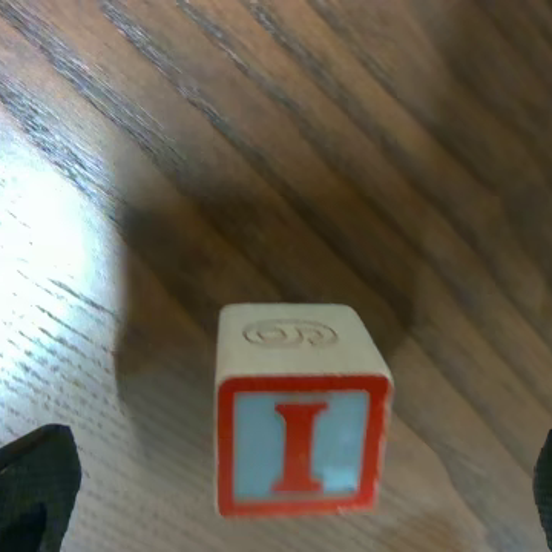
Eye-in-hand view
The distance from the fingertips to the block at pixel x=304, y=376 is 0.02 metres.
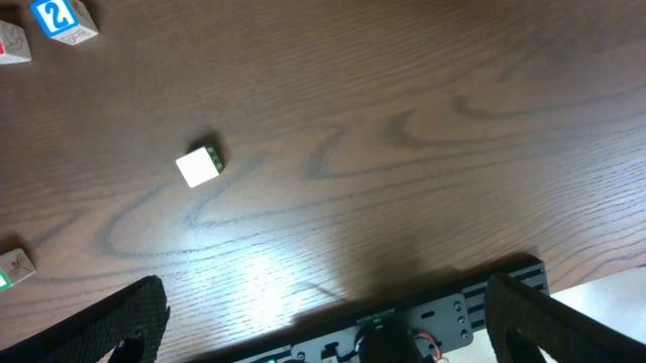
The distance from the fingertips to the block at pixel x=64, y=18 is 0.33 metres.
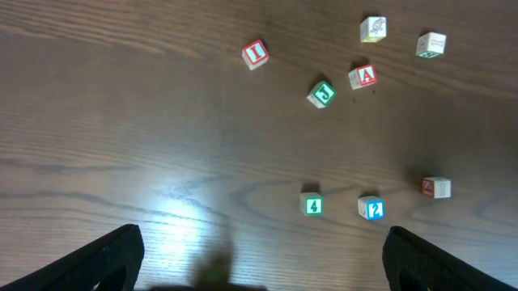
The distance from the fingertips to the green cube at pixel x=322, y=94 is 0.35 metres.
